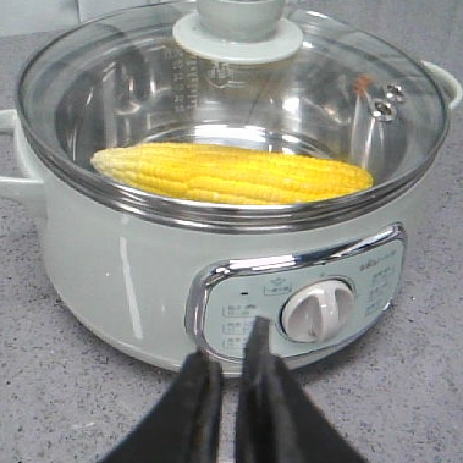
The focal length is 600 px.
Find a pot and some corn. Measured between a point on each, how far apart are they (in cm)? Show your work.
Pot: at (167, 276), depth ≈ 28.5 cm
Corn: at (224, 175), depth ≈ 36.2 cm
Offset in the image plane ≈ 6.4 cm
Depth offset = 36.2 - 28.5 = 7.7 cm
Distance = √(offset in the image plane² + depth offset²) = √(6.4² + 7.7²) = 10.0 cm
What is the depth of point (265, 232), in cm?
26.7
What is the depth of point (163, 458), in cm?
7.9
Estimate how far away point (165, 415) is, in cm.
9.4
